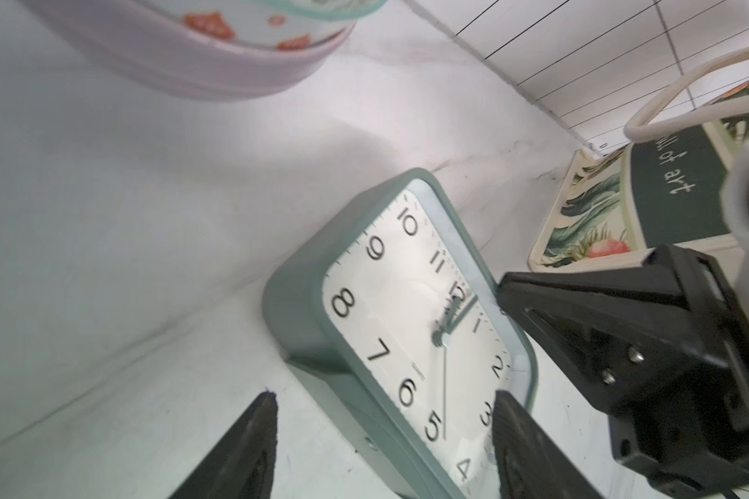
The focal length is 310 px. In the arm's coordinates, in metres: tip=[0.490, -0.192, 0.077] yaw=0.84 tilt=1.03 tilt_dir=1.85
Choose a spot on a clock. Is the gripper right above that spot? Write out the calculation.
Clock: at (401, 343)
Where the gripper would land: (300, 389)
Gap right in the image ≈ 0.036 m
Gap up in the image ≈ 0.017 m
Image right, in the arm's axes = (cos(yaw), sin(yaw)) = (cos(0.84), sin(0.84)) = (0.667, 0.745)
Image up, in the arm's axes = (-sin(yaw), cos(yaw)) = (-0.745, 0.667)
Move = gap right * image right + gap up * image up = 0.036 * (0.667, 0.745) + 0.017 * (-0.745, 0.667) = (0.011, 0.038) m
Goal = tip + move = (0.490, -0.192) + (0.011, 0.038) = (0.501, -0.154) m
Distance to move = sqrt(0.011^2 + 0.038^2) = 0.040 m
Lined up (within 0.02 m)? 0.040 >= 0.02, so no
